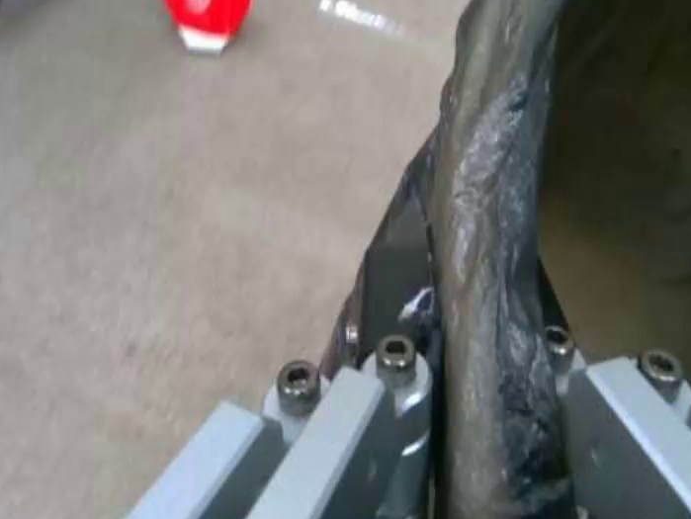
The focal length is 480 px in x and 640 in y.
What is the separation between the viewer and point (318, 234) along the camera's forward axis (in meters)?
0.558

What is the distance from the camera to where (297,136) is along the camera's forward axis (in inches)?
24.99

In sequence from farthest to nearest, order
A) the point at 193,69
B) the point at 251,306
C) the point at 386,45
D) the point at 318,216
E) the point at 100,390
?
the point at 386,45
the point at 193,69
the point at 318,216
the point at 251,306
the point at 100,390

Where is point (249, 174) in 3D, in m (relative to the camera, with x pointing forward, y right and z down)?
(0.585, -0.112, -0.076)

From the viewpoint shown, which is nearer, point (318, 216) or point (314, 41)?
point (318, 216)

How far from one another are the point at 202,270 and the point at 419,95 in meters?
0.402

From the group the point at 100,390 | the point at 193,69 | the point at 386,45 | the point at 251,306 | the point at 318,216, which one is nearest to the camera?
the point at 100,390

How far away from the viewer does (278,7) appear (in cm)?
79.5

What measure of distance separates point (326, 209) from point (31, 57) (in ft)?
1.306

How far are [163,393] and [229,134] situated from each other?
27.5 centimetres

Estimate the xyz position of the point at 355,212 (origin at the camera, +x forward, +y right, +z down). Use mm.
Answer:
(587, 14, -43)

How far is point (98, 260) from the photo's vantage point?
0.484m

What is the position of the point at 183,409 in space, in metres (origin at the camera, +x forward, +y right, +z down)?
(0.423, -0.135, 0.095)

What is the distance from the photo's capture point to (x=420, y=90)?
74.4cm

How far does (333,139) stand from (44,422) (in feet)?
1.298

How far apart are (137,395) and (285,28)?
0.505 metres

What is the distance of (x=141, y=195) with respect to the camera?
53.7 cm

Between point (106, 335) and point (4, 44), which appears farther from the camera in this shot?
point (4, 44)

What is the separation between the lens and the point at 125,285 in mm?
475

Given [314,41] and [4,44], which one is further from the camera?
[314,41]

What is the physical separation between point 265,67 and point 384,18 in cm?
25.4

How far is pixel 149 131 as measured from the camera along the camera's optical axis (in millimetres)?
590

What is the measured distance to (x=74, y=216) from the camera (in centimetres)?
50.6
